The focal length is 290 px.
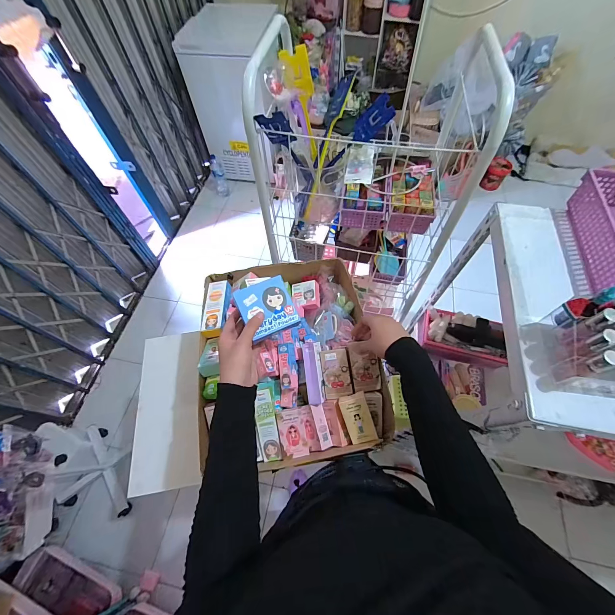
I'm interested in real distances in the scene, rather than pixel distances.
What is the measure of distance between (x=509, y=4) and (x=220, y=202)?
6.358 feet

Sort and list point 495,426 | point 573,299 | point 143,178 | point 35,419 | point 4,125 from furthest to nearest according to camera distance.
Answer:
1. point 143,178
2. point 35,419
3. point 4,125
4. point 495,426
5. point 573,299

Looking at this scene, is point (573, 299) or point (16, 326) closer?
point (573, 299)

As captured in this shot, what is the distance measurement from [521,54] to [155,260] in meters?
2.40

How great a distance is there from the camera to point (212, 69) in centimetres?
163.8

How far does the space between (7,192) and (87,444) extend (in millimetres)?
1008

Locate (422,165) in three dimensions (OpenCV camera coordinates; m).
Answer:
(0.313, -0.387, 0.796)

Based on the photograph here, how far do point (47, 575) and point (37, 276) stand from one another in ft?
3.57

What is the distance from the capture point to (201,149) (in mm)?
2086

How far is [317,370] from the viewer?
54.6 cm

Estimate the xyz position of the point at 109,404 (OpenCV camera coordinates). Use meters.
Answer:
(-0.953, 0.466, 1.407)

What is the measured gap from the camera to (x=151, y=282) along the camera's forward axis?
69.17 inches

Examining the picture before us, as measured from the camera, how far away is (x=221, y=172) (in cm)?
197.1

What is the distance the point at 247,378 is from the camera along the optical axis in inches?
16.70

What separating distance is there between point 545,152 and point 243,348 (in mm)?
2652

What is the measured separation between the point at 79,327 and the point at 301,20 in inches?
83.68

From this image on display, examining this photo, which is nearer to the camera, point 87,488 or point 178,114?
point 87,488

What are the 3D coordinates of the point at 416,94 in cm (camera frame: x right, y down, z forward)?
(72.9, -142.5, 195.5)

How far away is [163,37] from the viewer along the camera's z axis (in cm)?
158.7

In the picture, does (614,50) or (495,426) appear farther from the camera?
(614,50)

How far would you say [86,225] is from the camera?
4.447ft

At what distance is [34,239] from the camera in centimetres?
114.8

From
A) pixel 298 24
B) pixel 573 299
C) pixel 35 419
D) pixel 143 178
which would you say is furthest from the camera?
pixel 298 24
